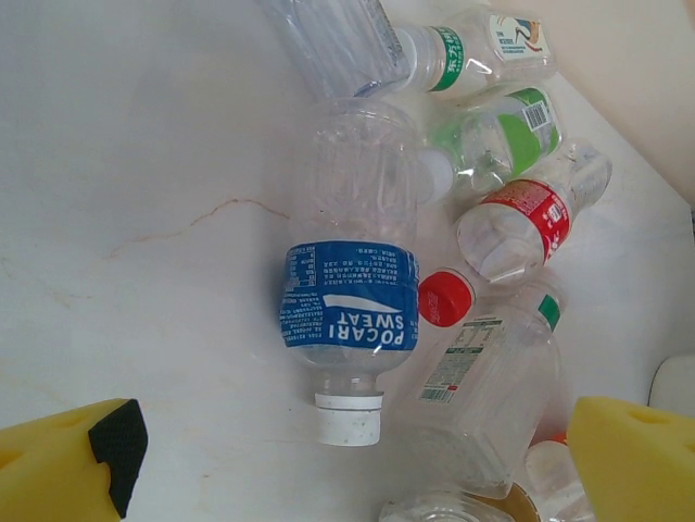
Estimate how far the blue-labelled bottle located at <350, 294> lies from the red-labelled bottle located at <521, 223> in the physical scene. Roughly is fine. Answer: approximately 142 mm
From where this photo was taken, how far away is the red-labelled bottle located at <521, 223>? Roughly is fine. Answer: approximately 266 mm
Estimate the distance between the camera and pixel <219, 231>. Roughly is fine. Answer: approximately 208 mm
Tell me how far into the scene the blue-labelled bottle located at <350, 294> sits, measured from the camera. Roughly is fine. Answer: approximately 182 mm
